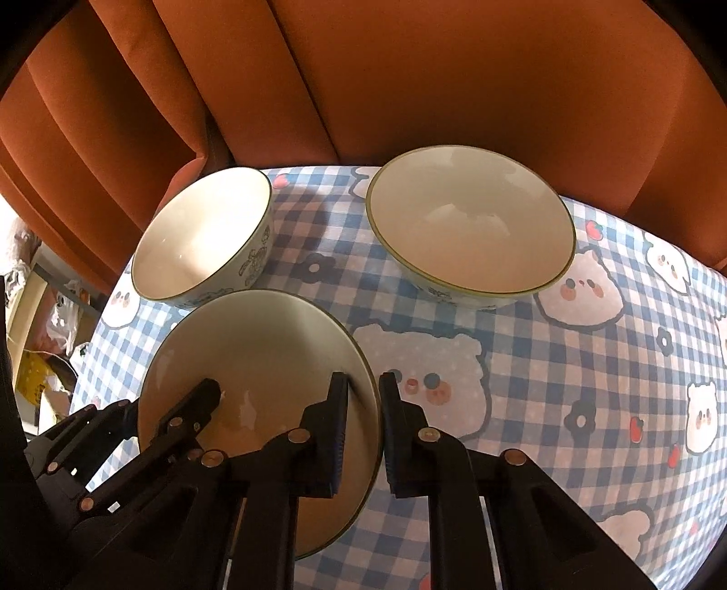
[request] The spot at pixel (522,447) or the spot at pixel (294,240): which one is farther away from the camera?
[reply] The spot at pixel (294,240).
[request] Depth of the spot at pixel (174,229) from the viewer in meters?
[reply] 0.195 m.
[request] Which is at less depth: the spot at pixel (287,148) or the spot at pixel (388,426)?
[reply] The spot at pixel (388,426).
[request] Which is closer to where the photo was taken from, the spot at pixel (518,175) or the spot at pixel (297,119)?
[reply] The spot at pixel (518,175).
